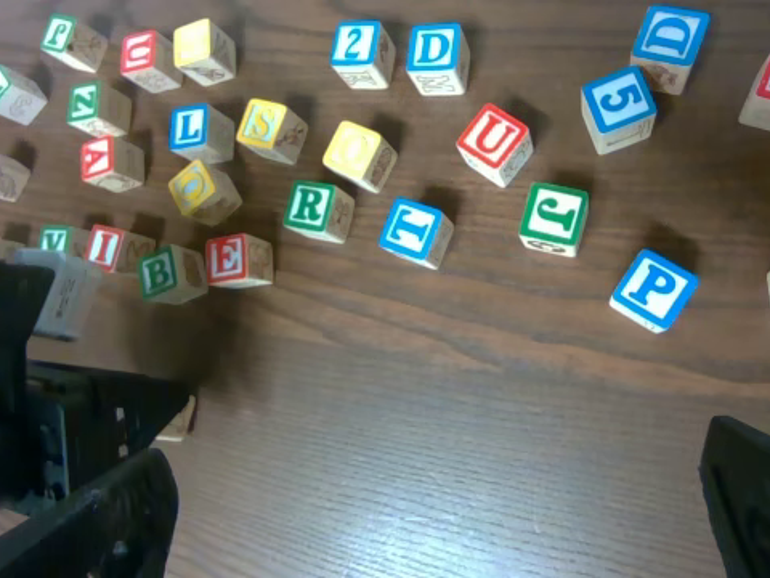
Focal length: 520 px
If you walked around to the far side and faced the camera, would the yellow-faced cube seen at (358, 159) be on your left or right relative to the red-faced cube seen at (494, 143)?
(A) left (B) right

B

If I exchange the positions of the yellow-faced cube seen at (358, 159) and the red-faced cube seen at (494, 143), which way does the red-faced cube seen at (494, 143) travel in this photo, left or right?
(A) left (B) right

A

